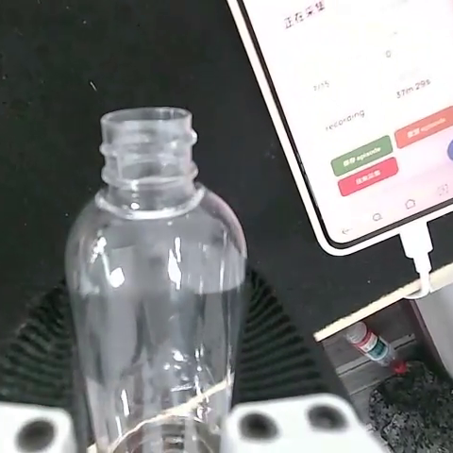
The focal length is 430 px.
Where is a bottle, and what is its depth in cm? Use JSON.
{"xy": [368, 343], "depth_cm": 138.1}
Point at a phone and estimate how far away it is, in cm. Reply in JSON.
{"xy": [372, 85], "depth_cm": 15.8}
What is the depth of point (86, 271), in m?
0.11
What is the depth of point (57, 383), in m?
0.09
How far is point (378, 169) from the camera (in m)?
0.17
